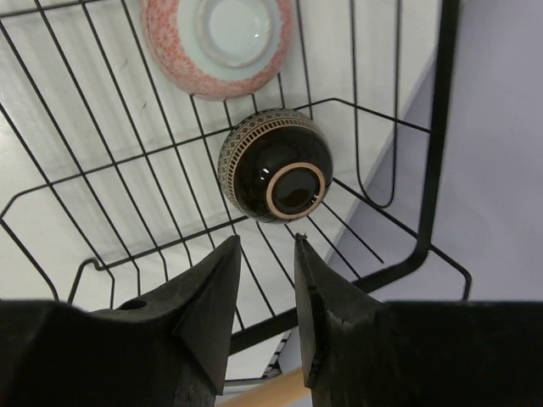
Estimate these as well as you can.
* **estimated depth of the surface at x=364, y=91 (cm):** 35
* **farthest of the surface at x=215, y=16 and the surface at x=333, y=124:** surface at x=333, y=124
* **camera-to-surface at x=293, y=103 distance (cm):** 32
